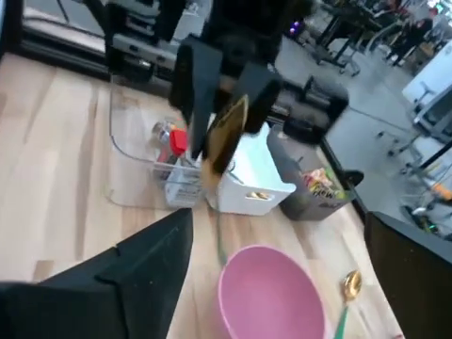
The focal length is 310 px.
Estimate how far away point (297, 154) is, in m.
0.65
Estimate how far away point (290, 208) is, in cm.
58.6
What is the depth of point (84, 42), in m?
0.62
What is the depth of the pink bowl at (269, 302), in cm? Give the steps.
Real size ≈ 13.1 cm
Edge pixels: (218, 292), (316, 292)
Apparent size = 316 - 218 = 98 px
Depth = focal length · real size / apparent size = 310 · 13.1 / 98 = 41.4 cm
